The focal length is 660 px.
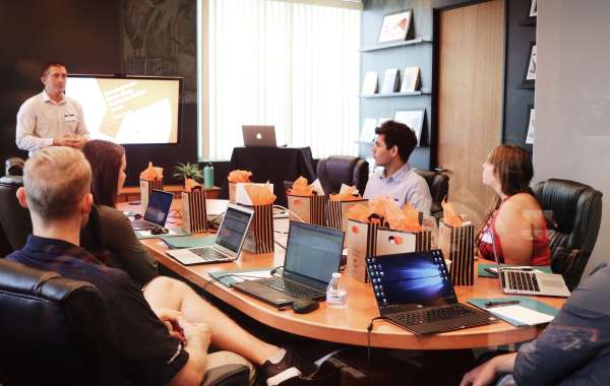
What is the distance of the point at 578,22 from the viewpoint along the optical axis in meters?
3.96

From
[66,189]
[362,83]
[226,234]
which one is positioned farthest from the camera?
[362,83]

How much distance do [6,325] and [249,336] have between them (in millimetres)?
1121

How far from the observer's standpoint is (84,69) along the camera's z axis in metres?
6.45

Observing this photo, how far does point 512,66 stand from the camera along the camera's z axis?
18.5ft

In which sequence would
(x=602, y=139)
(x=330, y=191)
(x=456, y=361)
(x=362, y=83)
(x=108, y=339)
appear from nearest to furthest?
(x=108, y=339), (x=456, y=361), (x=602, y=139), (x=330, y=191), (x=362, y=83)

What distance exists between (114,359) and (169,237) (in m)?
2.07

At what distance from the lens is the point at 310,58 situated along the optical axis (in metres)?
7.73

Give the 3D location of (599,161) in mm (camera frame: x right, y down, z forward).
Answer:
(1676, -182, 3779)

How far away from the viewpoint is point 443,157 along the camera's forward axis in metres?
6.70

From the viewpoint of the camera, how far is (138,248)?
2.83m

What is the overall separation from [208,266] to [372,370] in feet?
2.76

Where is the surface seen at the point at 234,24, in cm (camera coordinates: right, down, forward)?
(-77, -183, 720)

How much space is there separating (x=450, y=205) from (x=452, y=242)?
0.82ft

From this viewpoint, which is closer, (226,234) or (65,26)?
(226,234)

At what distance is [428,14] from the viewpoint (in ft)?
21.9

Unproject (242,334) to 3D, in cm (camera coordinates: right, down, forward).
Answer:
(-23, 53, 248)

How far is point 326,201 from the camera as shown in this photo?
350cm

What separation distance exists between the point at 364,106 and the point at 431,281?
577cm

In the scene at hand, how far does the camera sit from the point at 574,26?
13.1ft

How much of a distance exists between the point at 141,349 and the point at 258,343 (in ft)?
2.50

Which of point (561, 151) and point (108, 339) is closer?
point (108, 339)

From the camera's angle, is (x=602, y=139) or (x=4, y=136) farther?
(x=4, y=136)
